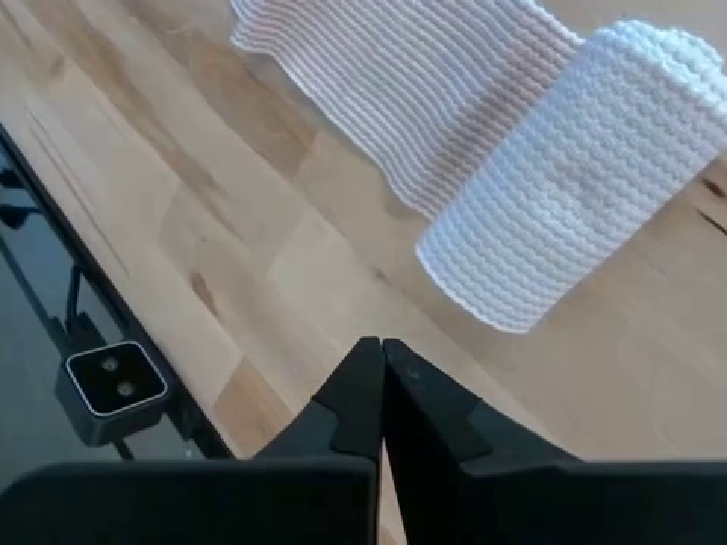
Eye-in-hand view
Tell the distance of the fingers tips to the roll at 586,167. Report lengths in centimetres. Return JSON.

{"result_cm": 6.8}

